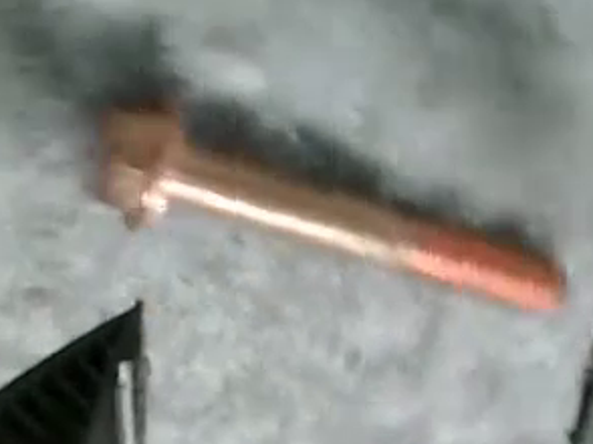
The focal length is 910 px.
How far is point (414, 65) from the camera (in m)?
0.13
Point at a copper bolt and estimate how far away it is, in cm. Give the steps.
Pixel: (156, 168)
Edges: (105, 160), (488, 238)
Size in the image = √((488 − 105)² + (238 − 160)²) = 391 px
Physical size ≈ 6.1 cm
Distance = focal length × physical size ÷ size in the image = 910 × 6.1 ÷ 391 = 14.2 cm
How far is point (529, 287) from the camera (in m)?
0.14
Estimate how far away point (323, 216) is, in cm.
13.8
